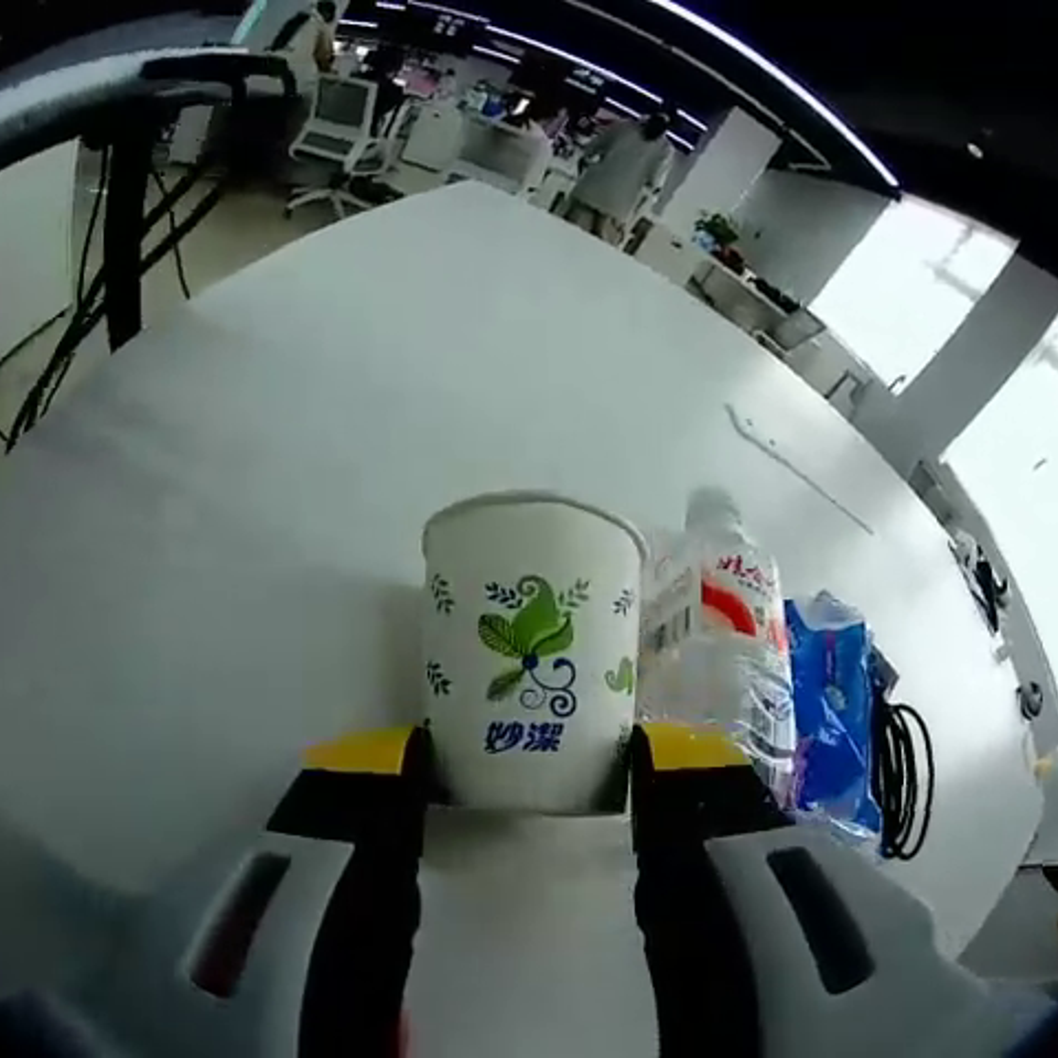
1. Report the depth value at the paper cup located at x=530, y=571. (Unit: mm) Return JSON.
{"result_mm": 108}
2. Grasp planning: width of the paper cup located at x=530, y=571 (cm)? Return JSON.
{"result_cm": 5.2}
